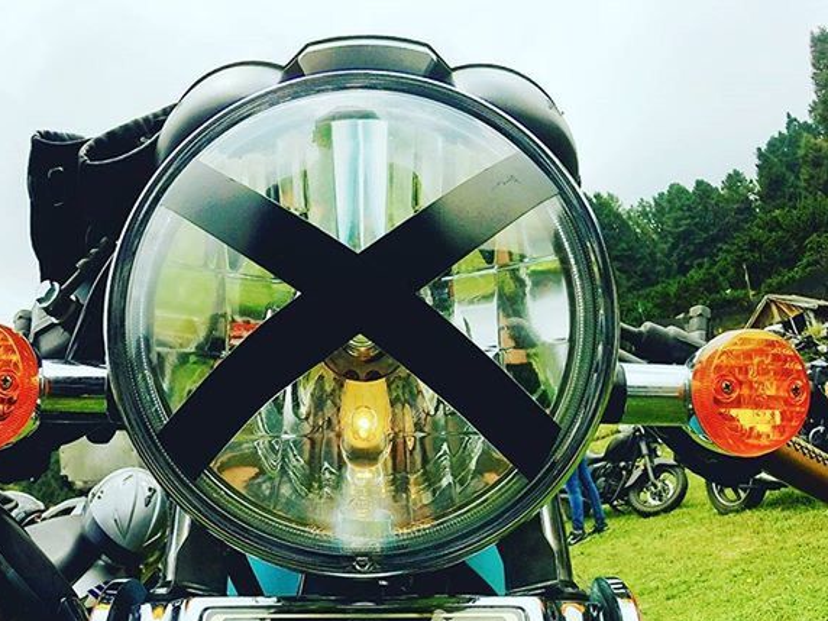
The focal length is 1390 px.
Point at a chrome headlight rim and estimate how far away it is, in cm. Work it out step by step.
Position in the image: (575, 371)
Edge pixels: (110, 366), (614, 323)
Span in pixels = √((614 - 110)² + (366 - 323)²) = 506 px
Physical span ≈ 19.4 cm
Depth = focal length · physical span / span in pixels = 1390 · 19.4 / 506 = 53.3 cm
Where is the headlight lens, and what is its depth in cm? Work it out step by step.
Position in the image: (361, 400)
Edge pixels: (356, 78), (365, 573)
Span in pixels = √((365 - 356)² + (573 - 78)²) = 495 px
Physical span ≈ 19.6 cm
Depth = focal length · physical span / span in pixels = 1390 · 19.6 / 495 = 55.0 cm
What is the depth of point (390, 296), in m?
0.509
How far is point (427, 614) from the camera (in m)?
0.532
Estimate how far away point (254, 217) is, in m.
0.519
